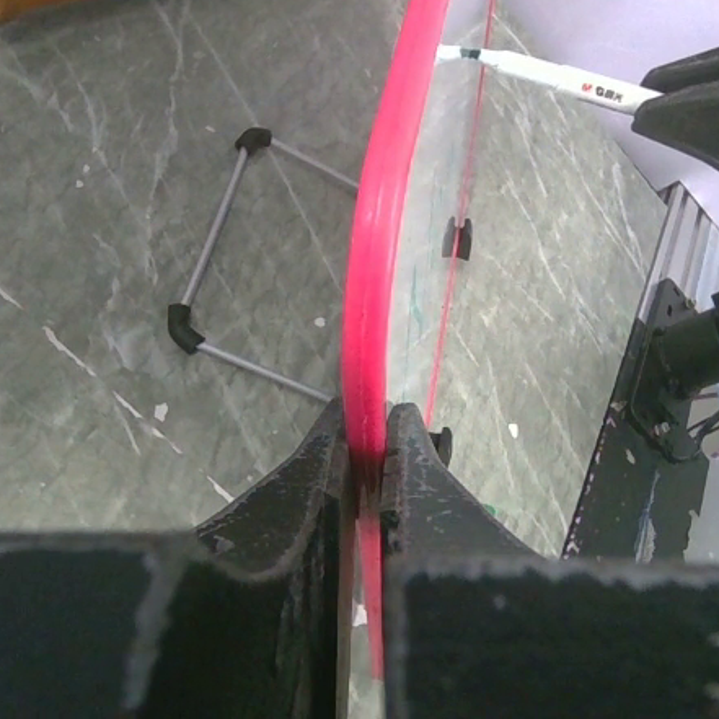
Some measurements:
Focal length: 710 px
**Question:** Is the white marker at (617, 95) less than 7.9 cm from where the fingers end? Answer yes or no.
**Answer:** No

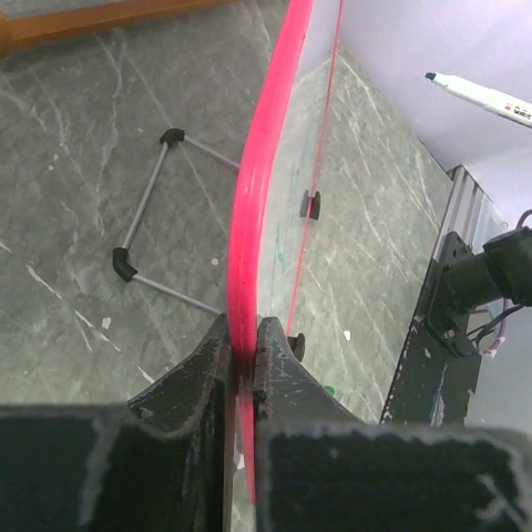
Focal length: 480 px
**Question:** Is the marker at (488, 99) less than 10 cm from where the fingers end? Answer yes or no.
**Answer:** No

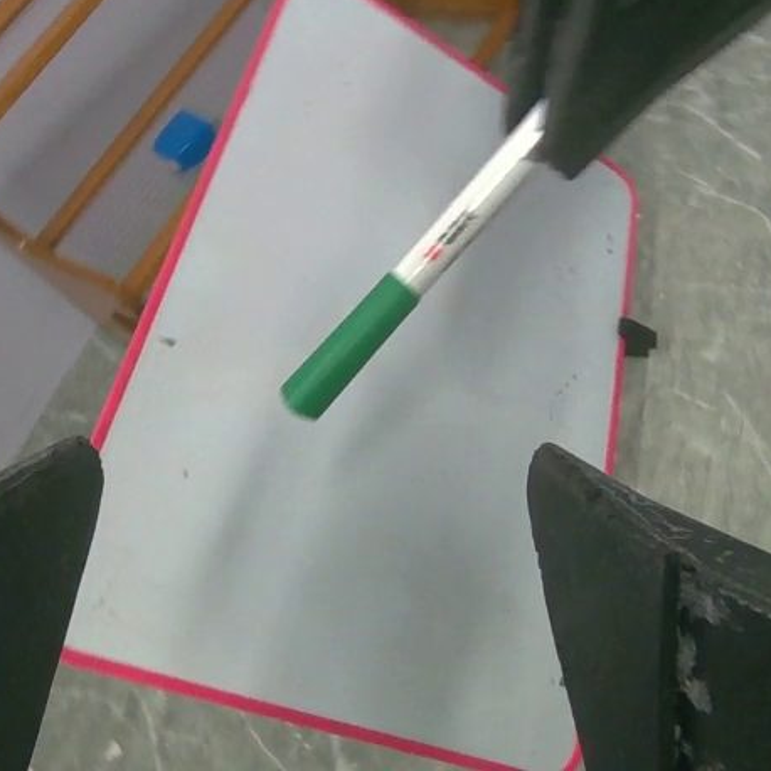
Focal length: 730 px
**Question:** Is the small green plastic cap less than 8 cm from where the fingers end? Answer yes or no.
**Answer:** Yes

